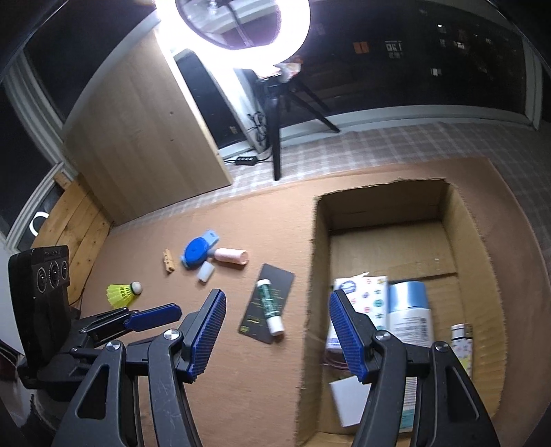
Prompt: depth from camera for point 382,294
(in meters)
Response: 0.182 m

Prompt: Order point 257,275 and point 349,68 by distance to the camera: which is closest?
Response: point 257,275

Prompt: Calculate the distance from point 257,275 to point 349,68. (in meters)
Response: 0.492 m

